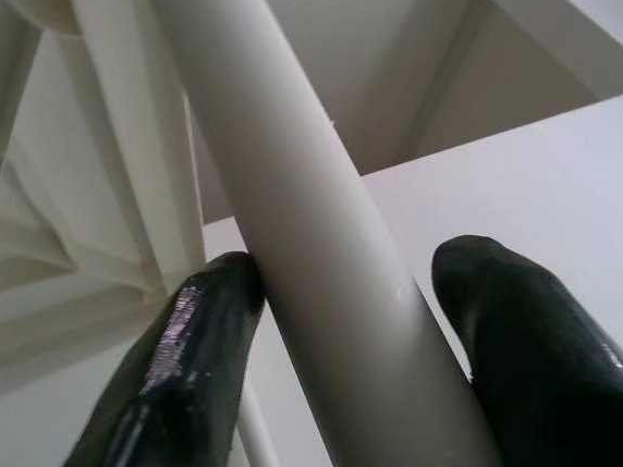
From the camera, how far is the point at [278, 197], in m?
0.089 meters

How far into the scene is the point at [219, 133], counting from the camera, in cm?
9.7 centimeters

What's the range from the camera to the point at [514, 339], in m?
0.064 meters

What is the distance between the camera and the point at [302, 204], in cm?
8.7 centimeters

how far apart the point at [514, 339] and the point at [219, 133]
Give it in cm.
7.1 centimeters

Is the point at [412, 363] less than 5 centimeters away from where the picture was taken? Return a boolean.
false

